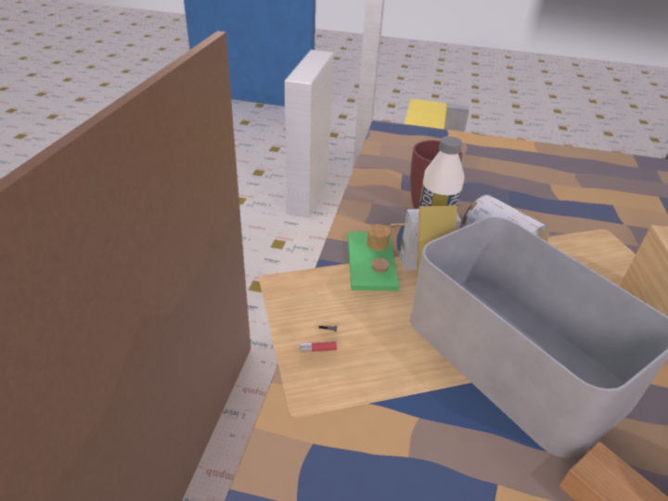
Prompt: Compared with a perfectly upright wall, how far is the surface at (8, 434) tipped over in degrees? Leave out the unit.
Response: 0

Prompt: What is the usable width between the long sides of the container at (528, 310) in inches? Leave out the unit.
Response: 6

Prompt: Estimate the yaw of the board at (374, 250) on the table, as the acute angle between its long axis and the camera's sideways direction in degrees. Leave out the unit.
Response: 89

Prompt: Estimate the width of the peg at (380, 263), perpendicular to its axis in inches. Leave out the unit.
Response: 1

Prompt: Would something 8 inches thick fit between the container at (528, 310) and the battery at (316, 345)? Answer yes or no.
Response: no

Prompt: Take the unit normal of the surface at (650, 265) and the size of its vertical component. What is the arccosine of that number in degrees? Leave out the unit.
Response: 90

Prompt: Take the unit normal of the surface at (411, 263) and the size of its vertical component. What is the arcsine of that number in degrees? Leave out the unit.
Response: 0

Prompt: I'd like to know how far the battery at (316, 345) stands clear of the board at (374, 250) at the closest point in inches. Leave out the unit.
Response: 4

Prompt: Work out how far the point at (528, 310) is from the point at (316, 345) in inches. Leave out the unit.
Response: 12

